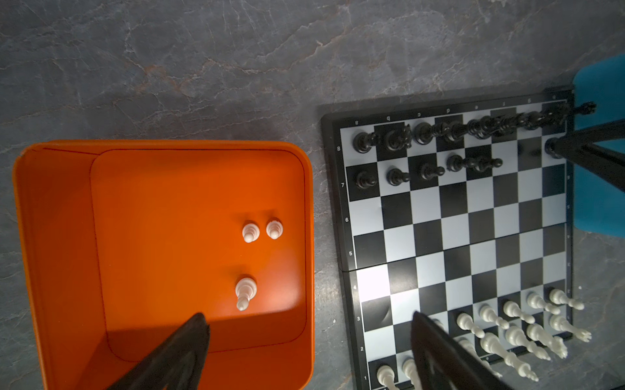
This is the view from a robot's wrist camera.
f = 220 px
**If I slice the image with a vertical cut through the gripper, which piece, left or right, would not contain the white pawn at (491, 345)?**
left

**If something struck the board at (448, 244) on its left as seen in the photo, would the board at (448, 244) move toward the middle or the edge of the frame?**
the edge

**Would taping a card over the right half of the image leave the board at (448, 244) mostly uncovered?**
no

